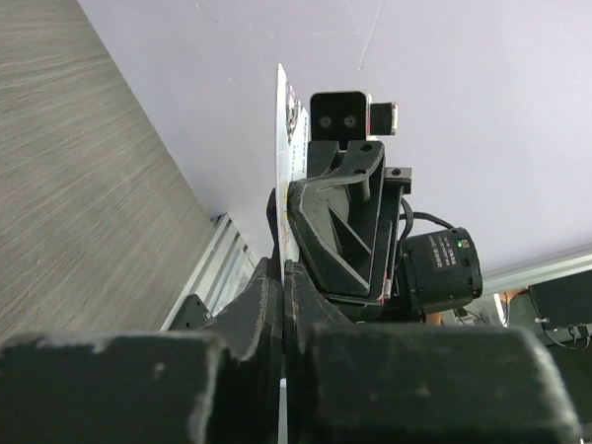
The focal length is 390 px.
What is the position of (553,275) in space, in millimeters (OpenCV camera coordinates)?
(465, 97, 701)

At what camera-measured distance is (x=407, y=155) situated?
605 millimetres

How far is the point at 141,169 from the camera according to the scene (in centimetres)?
50.5

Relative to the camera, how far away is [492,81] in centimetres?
54.2

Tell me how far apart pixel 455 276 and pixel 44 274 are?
13.19 inches

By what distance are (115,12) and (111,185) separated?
0.879 ft

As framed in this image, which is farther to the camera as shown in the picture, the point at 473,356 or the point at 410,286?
the point at 410,286

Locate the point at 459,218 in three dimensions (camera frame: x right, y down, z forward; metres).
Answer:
(0.274, -0.006, 0.651)

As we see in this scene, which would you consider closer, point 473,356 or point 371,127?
point 473,356

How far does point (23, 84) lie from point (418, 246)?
399 millimetres

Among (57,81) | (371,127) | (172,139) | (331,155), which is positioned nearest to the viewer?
(331,155)

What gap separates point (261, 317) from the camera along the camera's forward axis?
0.087 metres

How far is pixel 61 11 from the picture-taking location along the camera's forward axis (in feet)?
1.508

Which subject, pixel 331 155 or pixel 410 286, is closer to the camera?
pixel 331 155

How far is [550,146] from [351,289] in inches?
21.83

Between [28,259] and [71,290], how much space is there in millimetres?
47

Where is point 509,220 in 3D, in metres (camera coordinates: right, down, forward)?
(0.362, -0.002, 0.657)

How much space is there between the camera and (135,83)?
22.47 inches

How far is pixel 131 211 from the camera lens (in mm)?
460

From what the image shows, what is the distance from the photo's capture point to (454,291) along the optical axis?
283mm

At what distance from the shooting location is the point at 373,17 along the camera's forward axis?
51.0cm

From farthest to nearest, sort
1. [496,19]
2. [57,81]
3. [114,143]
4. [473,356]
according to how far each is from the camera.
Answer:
[496,19] > [114,143] > [57,81] > [473,356]

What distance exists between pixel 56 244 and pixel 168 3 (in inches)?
14.34
